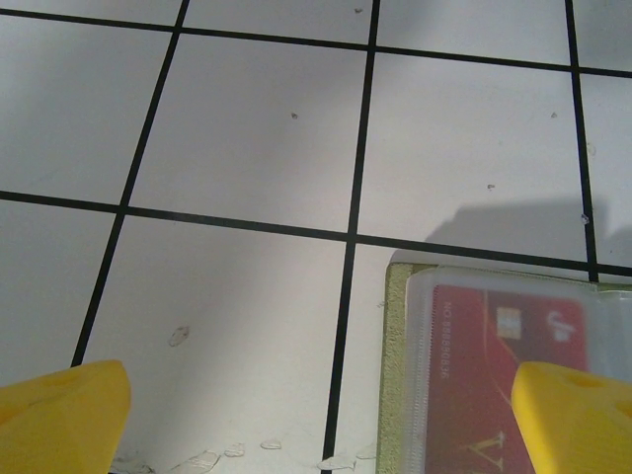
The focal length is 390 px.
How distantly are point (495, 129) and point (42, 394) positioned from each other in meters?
0.189

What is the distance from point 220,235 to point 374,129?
0.084 metres

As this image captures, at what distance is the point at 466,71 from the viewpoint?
18.9 centimetres

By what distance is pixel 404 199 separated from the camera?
16.9 centimetres

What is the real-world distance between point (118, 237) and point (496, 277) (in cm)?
15.6

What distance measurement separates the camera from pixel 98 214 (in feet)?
0.550

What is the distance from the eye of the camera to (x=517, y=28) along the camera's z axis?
0.197m

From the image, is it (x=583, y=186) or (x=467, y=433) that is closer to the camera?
(x=467, y=433)

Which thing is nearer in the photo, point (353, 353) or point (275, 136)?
point (353, 353)

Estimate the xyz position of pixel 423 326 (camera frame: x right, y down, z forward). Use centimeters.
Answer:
(4.2, 3.3, 15.0)

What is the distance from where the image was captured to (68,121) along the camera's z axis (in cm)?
18.2

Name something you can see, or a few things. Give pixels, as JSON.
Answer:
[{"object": "red card", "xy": [513, 365]}]

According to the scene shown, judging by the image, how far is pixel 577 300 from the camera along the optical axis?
5.68 inches

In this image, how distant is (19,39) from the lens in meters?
0.197

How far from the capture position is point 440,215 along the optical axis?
16.6 cm

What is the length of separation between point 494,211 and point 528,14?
0.115 metres

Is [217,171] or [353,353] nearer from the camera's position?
[353,353]

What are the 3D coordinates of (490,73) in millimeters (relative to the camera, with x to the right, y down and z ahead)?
(86, -81, 189)
